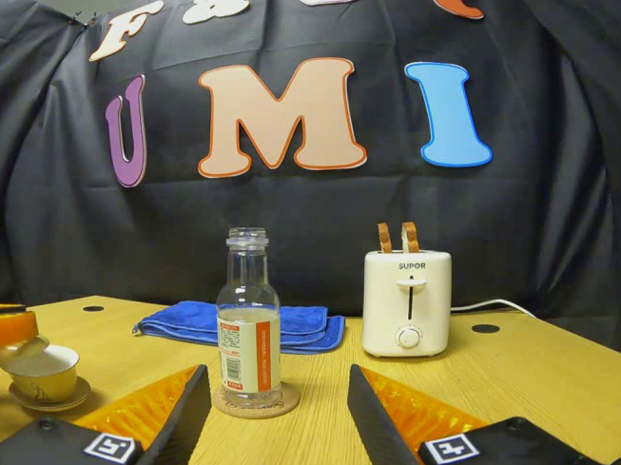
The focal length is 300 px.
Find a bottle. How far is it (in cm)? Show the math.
Location: (249, 304)
Endpoints: (218, 317), (279, 317)
Span in the image = 279 − 218 = 61 px
Actual span ≈ 5.4 cm
Depth = focal length × actual span / span in the image = 300 × 5.4 / 61 = 26.6 cm
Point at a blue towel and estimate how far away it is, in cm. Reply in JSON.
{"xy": [185, 320], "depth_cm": 53.8}
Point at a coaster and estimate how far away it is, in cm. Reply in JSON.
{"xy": [291, 397], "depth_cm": 28.1}
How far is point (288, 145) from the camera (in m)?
0.614
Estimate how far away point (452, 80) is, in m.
0.522
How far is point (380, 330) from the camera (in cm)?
38.0
